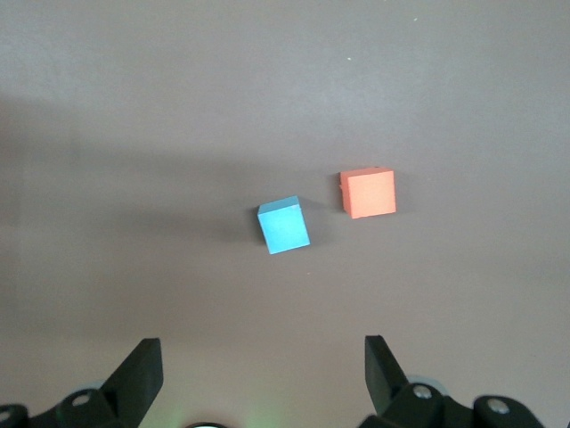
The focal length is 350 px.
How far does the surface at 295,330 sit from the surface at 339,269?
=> My estimate is 0.131 metres.
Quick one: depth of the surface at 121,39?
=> The depth is 0.463 metres.
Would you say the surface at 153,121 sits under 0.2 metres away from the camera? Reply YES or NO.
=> NO.
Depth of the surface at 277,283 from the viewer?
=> Looks like 0.558 metres.
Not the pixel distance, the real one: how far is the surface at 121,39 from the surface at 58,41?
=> Straight line: 0.085 metres.
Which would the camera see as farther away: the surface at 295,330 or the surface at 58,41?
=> That would be the surface at 295,330.
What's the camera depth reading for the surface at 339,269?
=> Estimated at 0.554 metres.
